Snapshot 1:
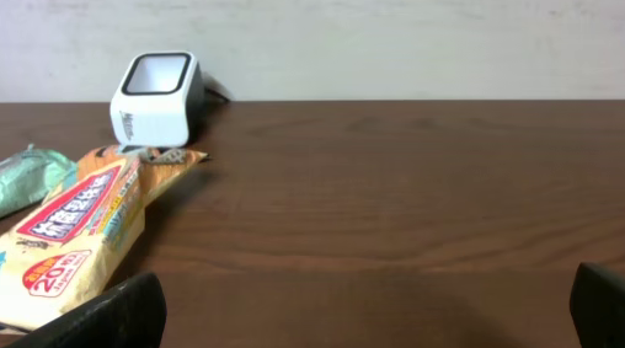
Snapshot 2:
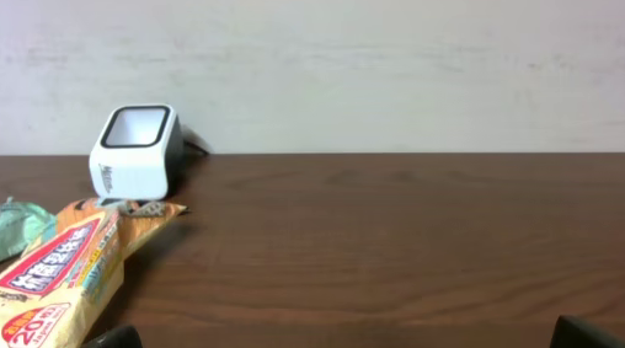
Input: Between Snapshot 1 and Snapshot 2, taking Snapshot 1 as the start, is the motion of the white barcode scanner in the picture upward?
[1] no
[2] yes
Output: 1
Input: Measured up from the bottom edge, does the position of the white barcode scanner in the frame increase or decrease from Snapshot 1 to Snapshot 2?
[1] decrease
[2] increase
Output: 1
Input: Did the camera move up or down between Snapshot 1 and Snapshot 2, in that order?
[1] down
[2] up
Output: 2
